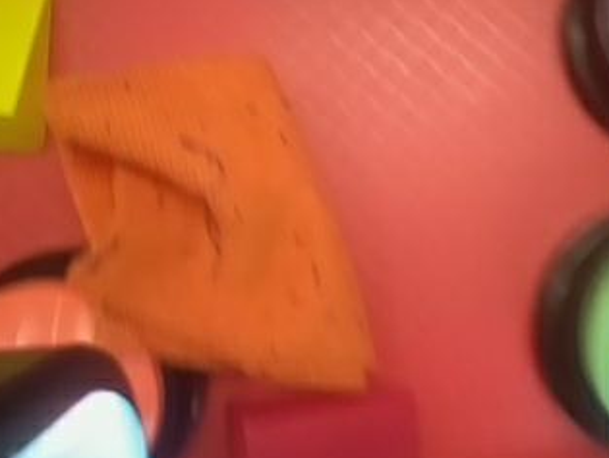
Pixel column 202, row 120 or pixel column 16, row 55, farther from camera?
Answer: pixel column 16, row 55
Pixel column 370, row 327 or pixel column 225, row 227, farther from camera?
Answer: pixel column 370, row 327
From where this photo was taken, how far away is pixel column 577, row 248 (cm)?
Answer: approximately 20.9 centimetres
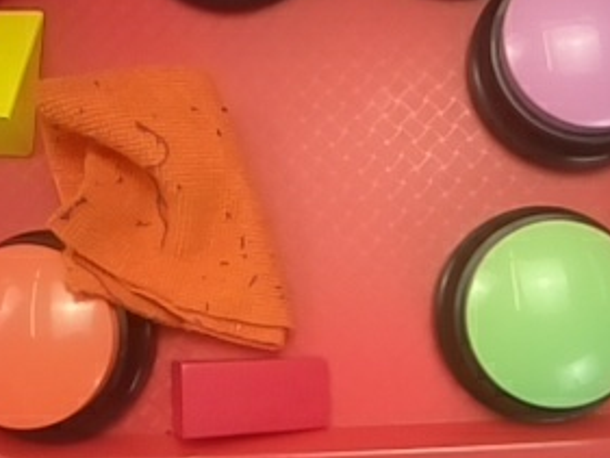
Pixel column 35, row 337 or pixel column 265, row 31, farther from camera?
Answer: pixel column 265, row 31
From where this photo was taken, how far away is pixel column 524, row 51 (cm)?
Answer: approximately 27.5 centimetres
